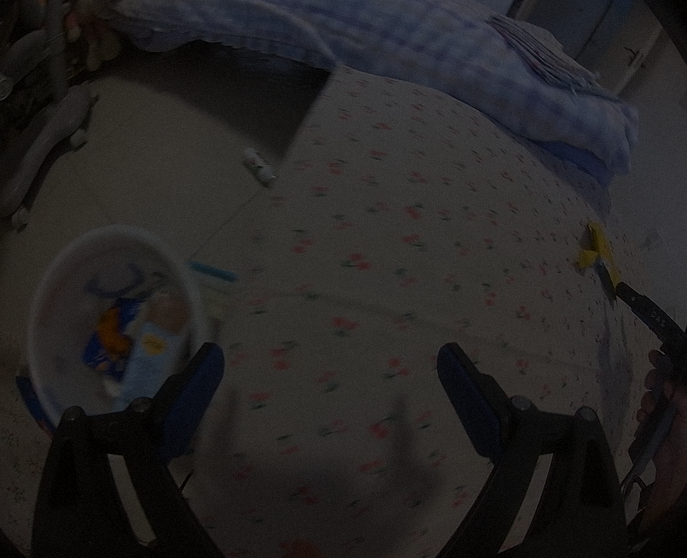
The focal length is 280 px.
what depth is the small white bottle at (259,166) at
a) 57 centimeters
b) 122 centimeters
a) 57 centimeters
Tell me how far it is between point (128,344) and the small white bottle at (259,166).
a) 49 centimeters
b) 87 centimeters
a) 49 centimeters
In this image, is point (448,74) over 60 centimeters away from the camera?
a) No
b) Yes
a) No
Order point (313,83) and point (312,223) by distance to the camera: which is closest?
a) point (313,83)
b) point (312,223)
b) point (312,223)
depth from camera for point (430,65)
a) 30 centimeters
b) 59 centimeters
a) 30 centimeters
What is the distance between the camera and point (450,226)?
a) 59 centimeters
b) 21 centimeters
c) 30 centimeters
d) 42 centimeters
b) 21 centimeters
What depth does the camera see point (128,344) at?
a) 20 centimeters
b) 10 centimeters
a) 20 centimeters
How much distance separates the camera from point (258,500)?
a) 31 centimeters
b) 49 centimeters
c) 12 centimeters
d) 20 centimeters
c) 12 centimeters
